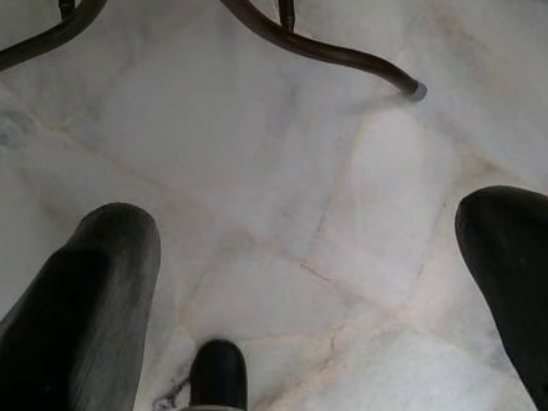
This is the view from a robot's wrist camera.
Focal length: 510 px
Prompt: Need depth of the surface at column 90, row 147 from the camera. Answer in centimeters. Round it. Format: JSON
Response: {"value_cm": 67}

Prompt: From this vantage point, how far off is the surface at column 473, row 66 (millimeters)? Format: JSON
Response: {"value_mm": 739}

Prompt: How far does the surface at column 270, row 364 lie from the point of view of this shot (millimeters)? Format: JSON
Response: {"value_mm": 645}

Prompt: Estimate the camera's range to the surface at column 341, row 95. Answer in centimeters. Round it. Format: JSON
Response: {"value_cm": 71}

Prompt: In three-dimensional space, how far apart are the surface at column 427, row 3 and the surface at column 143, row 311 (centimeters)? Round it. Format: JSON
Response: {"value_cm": 77}

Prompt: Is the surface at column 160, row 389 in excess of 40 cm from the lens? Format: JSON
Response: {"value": true}

